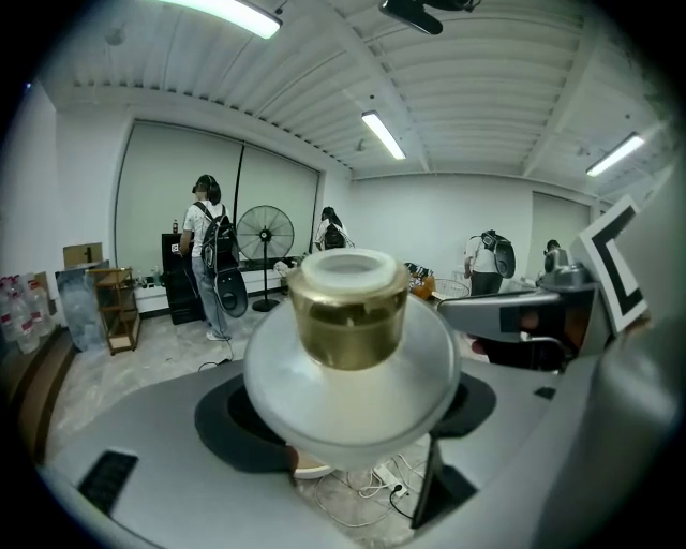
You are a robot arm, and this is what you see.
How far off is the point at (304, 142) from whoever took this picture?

Seen from the camera, the point at (304, 142) lies at a depth of 2.47 meters.

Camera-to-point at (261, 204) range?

From the lens, the point at (261, 204) is about 2.43 meters away.

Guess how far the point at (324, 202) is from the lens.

From where the picture was taken, the point at (324, 202) is about 3.30 meters away.

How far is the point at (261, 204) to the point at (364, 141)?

The direct distance between the point at (261, 204) and the point at (364, 141) works out to 2.13 meters.

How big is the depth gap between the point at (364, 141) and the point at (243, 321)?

The depth of the point at (364, 141) exceeds that of the point at (243, 321) by 0.66 meters.

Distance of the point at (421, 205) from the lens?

In camera coordinates, the point at (421, 205) has a depth of 3.05 meters.

